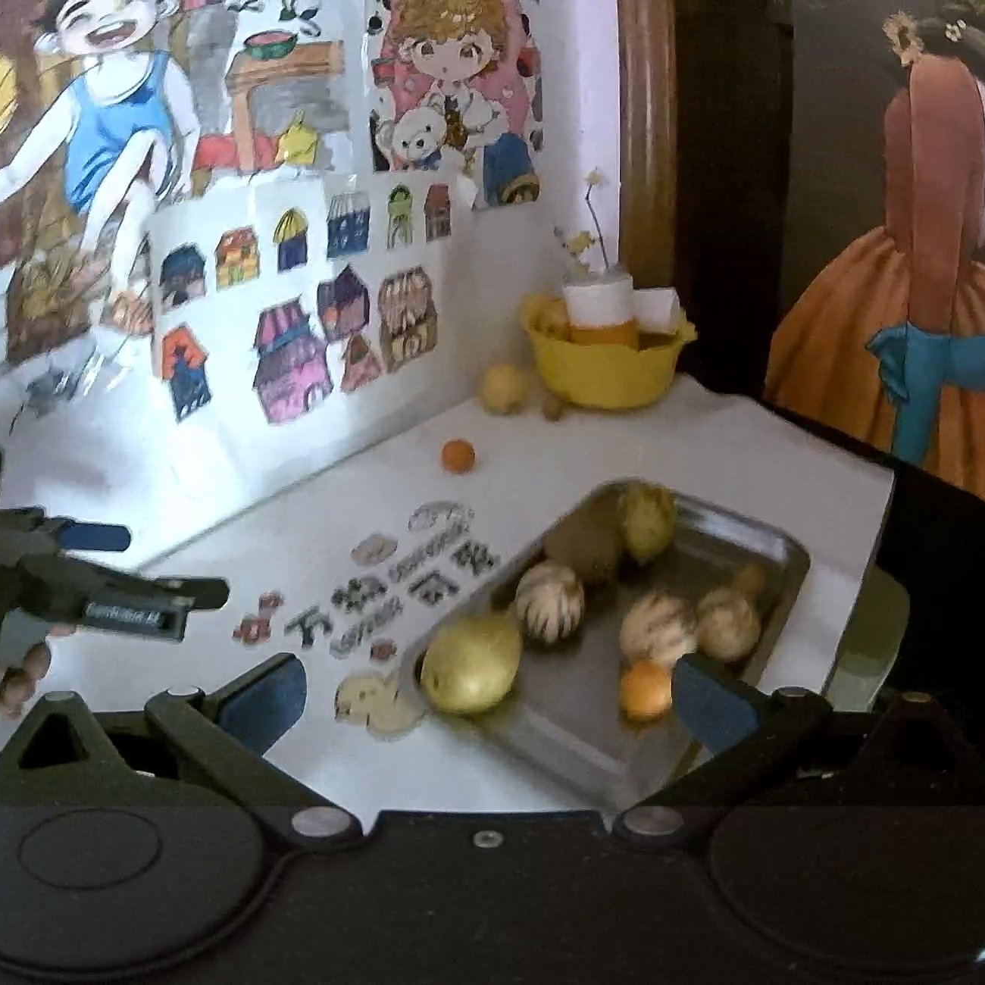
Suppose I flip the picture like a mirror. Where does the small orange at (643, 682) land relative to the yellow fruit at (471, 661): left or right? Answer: left
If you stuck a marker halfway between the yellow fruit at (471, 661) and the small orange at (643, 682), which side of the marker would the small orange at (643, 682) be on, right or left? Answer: right
